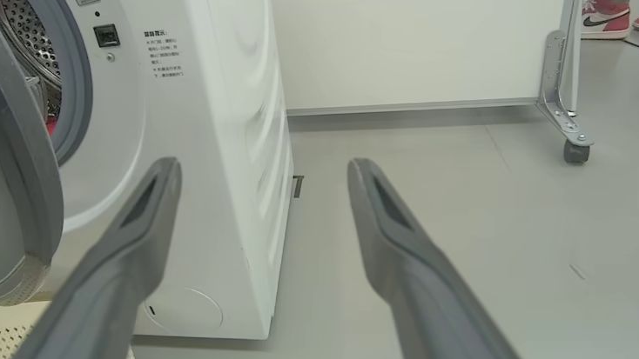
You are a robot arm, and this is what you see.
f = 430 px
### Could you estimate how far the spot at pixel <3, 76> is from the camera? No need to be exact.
23 centimetres

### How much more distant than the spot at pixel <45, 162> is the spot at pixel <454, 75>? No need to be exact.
77 centimetres

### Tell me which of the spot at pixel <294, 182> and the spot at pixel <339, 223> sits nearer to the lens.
The spot at pixel <339, 223>

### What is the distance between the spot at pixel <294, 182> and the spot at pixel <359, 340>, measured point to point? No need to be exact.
44 centimetres

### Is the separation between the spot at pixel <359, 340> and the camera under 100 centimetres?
Yes

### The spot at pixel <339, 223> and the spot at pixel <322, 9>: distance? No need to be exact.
47 centimetres

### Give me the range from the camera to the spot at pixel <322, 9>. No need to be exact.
95 centimetres

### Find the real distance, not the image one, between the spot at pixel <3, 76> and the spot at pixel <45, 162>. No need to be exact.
7 centimetres

